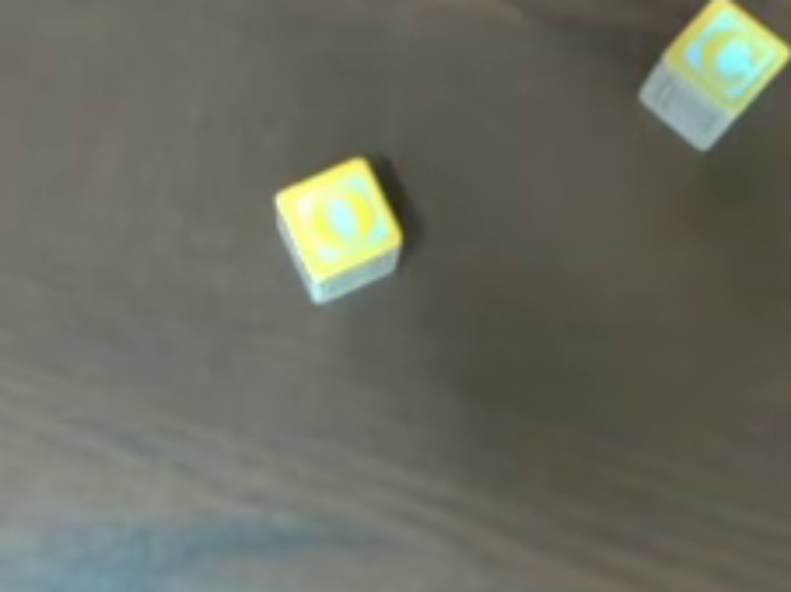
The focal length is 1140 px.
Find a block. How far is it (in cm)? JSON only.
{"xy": [729, 54], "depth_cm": 34.9}
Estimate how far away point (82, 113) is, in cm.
37.9
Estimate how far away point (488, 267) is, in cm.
36.9
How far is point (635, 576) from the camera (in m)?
0.35
